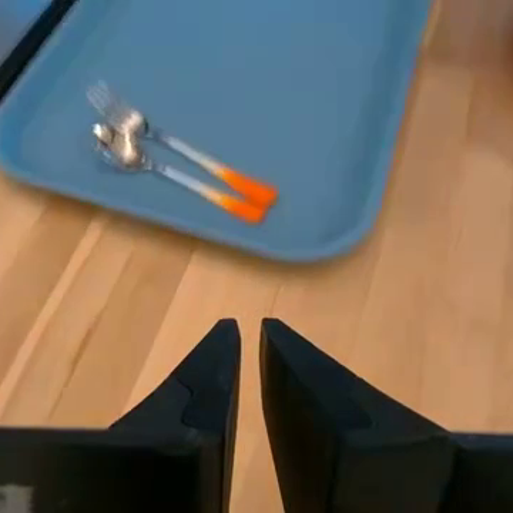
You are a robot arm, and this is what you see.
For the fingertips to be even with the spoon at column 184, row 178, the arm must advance 31.1 cm.
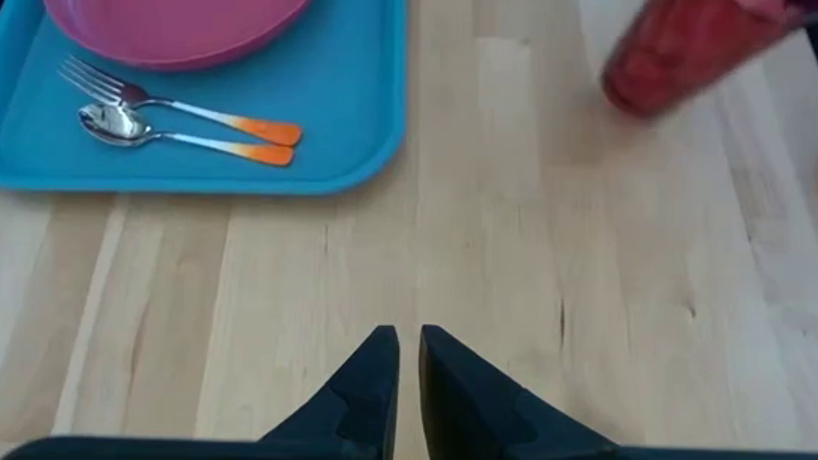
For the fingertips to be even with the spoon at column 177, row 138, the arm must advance 29.9 cm.
